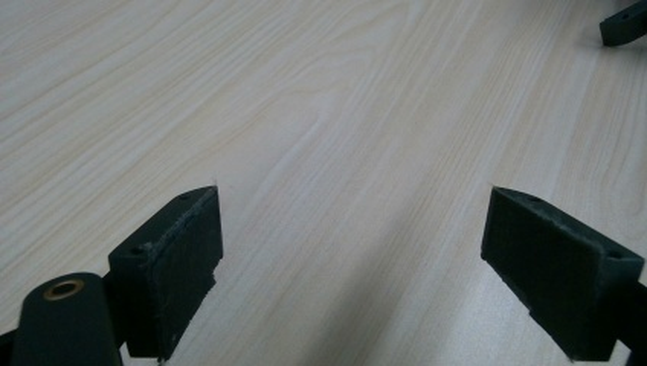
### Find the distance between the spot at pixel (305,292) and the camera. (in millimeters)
138 millimeters

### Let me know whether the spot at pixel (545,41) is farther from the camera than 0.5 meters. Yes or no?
No

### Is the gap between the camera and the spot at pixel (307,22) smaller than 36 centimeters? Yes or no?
Yes

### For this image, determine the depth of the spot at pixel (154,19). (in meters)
0.226 meters

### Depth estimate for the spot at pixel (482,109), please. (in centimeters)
19.0 centimeters

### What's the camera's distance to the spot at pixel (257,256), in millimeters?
145 millimeters

